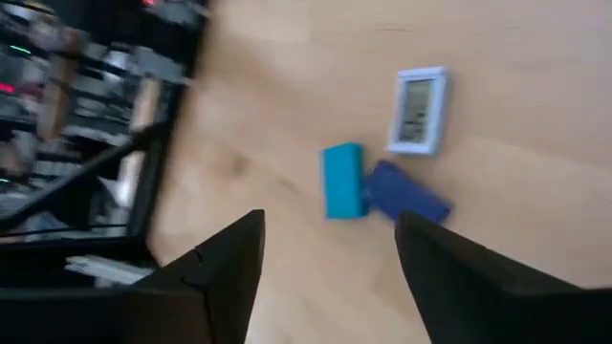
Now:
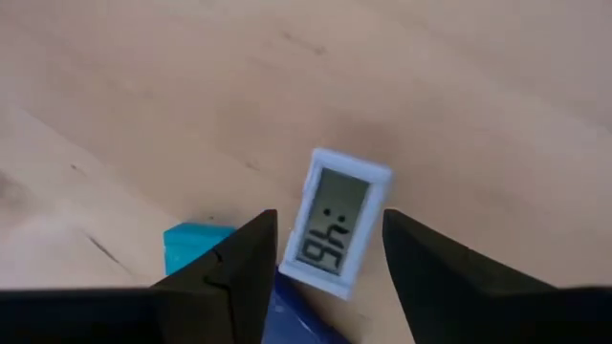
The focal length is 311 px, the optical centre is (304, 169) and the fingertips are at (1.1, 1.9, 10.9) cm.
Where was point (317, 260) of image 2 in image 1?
[410, 139]
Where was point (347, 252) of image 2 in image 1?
[427, 126]
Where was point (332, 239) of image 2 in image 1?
[418, 122]
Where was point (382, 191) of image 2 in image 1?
[441, 82]
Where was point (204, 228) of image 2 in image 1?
[344, 143]
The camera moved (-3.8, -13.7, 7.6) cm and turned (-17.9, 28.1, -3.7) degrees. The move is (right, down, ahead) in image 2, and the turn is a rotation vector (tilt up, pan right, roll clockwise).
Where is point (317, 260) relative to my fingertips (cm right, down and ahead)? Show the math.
Same point in image 1: (410, 139)
Lens distortion: small
Without the rotation = (410, 139) rotated by (17.9, -28.1, 3.7) degrees = (259, 39)
Disparity in y = 39 − 260 = -221 px
Pixels from centre = 39 − 169 = -130 px
Depth = (focal length × move down − pixels from centre × move ahead) / disparity = (311 × (-13.7) − (-130) × 7.6) / (-221) = (-4260.7 − (-988)) / (-221) = -3272.7 / (-221) = 14.8 cm
Right of the camera = (x − centre x) × depth / focal length = (317 − 304) × 14.8 / 311 = 0.6 cm
Down from the camera = (y − centre y) × depth / focal length = (260 − 169) × 14.8 / 311 = 4.3 cm
Offset = (right, down, depth) − fingertips = (0.6, 4.3, 14.8) − (1.1, 1.9, 10.9) = (-0.5, 2.4, 3.9) cm
Would the fingertips close on that exact spot? no
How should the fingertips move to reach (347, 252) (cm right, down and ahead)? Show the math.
Same point in image 1: (427, 126)
Lens distortion: small
Without the rotation = (427, 126) rotated by (17.9, -28.1, 3.7) degrees = (277, 28)
Disparity in y = 28 − 252 = -224 px
Pixels from centre = 28 − 169 = -141 px
Depth = (focal length × move down − pixels from centre × move ahead) / disparity = (311 × (-13.7) − (-141) × 7.6) / (-224) = (-4260.7 − (-1071.6)) / (-224) = -3189.1 / (-224) = 14.2 cm
Right of the camera = (x − centre x) × depth / focal length = (347 − 304) × 14.2 / 311 = 2.0 cm
Down from the camera = (y − centre y) × depth / focal length = (252 − 169) × 14.2 / 311 = 3.8 cm
Offset = (right, down, depth) − fingertips = (2.0, 3.8, 14.2) − (1.1, 1.9, 10.9) = (0.9, 1.9, 3.3) cm
Would the fingertips close on that exact spot? no
